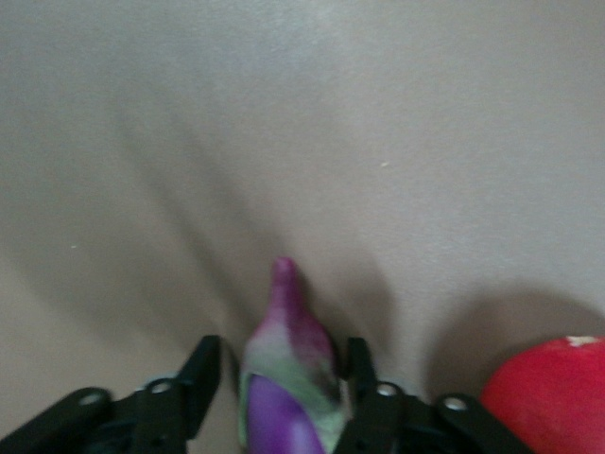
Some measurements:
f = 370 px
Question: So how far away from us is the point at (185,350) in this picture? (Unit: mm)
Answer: around 153 millimetres

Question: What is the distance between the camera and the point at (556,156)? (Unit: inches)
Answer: around 5.1 inches

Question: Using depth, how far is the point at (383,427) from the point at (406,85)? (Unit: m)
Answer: around 0.109 metres

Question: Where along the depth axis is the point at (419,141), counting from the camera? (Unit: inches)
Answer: around 5.2 inches

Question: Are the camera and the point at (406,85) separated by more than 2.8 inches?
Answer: yes

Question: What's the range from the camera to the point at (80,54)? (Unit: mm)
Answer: around 138 millimetres

